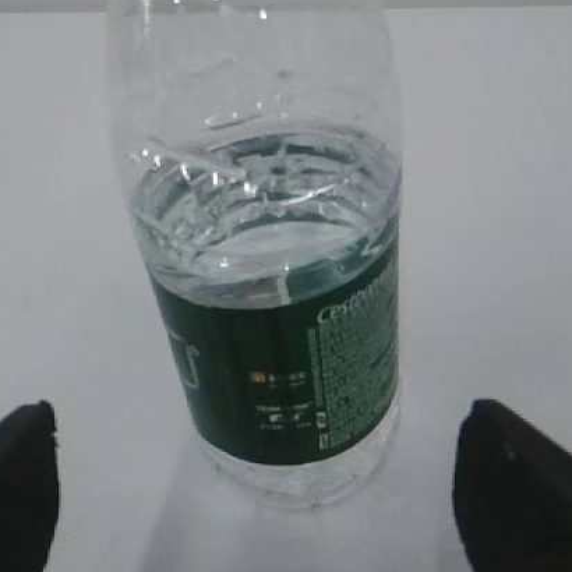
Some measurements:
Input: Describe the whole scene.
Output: A clear bottle with a wraparound label stands on a plain, pale surface, partly filled with clear liquid. Two dark, blurry shapes, likely the gripper's fingers, show at the lower left and lower right edges. The top of the bottle is cut off by the edge of the photo.
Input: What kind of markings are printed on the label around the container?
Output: It has small, pale lettering and little symbols, including a dense block of text on the right side.
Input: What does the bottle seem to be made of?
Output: Clear plastic
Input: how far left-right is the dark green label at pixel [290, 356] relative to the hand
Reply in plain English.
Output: 0.3 in to the right, approximately.
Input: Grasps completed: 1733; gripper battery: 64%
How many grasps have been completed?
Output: 1733 grasps have been completed.
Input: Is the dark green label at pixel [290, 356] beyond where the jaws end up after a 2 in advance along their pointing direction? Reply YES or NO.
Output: NO
